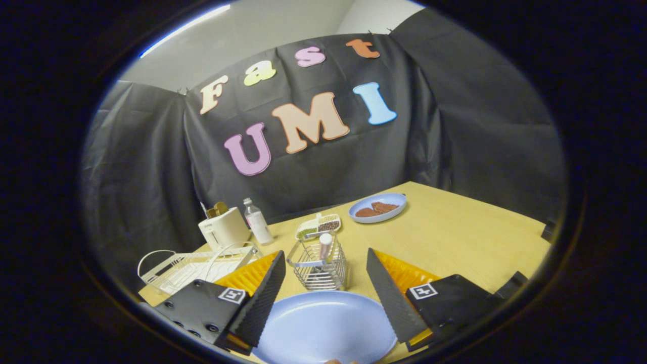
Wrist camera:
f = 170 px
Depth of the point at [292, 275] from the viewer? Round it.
32 centimetres
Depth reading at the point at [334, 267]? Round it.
24 centimetres
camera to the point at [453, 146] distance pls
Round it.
74 centimetres
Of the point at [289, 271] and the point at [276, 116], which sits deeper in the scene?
the point at [276, 116]
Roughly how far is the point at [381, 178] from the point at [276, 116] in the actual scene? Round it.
74 centimetres
